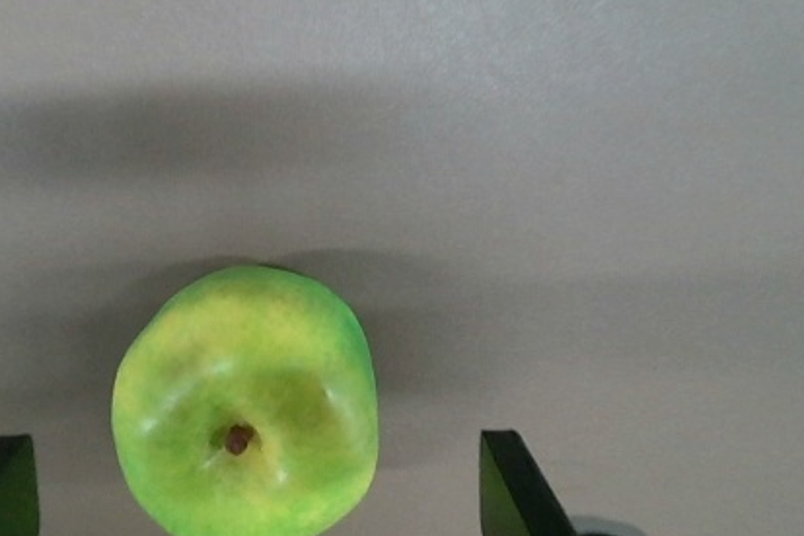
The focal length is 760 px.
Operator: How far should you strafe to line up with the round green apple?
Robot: left 5 millimeters
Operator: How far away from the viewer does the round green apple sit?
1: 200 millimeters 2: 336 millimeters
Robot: 1
